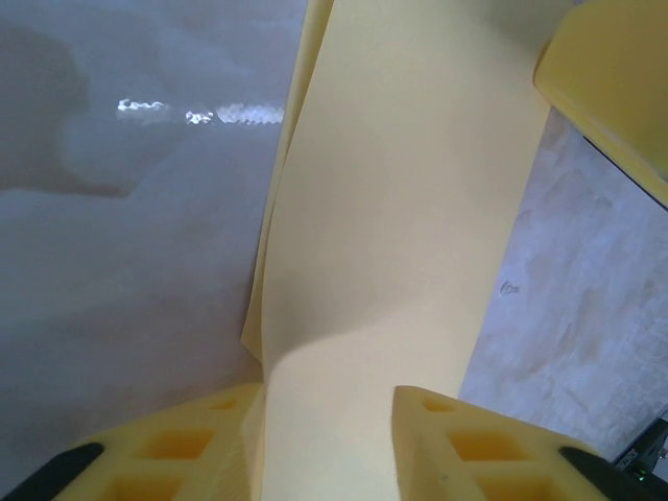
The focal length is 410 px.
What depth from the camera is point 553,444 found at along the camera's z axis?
0.210ft

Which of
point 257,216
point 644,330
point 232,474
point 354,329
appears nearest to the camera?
point 232,474

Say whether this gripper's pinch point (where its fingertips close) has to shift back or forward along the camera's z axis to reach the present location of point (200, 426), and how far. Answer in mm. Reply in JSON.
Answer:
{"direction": "back", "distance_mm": 23}

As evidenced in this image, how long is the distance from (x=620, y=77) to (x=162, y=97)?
8.6 cm

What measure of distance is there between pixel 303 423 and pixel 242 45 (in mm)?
96

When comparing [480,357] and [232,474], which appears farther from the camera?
[480,357]

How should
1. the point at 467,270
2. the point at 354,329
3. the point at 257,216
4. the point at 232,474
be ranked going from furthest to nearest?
the point at 467,270
the point at 354,329
the point at 257,216
the point at 232,474

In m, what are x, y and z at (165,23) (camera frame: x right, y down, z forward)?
(-0.027, -0.038, 0.067)

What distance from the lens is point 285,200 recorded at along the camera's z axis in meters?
0.090

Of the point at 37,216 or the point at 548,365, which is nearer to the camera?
the point at 37,216

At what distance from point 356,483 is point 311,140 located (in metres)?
0.117

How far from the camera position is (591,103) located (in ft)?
0.276

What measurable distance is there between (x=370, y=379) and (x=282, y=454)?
0.110ft

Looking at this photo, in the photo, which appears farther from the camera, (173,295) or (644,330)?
(644,330)

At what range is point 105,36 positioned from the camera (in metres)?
0.063

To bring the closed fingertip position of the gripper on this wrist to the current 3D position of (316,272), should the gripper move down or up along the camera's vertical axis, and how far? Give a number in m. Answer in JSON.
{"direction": "up", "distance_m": 0.030}

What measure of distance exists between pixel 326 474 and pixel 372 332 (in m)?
0.050

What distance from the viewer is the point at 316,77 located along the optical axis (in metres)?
0.085

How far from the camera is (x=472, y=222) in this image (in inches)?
5.16

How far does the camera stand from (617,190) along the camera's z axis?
0.615 ft

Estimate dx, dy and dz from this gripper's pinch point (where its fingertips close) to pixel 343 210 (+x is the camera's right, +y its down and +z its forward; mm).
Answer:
(3, -45, 7)

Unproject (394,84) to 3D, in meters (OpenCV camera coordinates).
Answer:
(0.016, -0.040, 0.097)

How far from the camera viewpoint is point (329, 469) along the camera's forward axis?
0.130m

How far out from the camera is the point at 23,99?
0.060 m

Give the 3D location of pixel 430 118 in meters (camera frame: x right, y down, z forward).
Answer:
(0.027, -0.035, 0.106)

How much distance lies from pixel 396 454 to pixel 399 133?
0.246ft

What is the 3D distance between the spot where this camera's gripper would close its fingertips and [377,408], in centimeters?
4.6
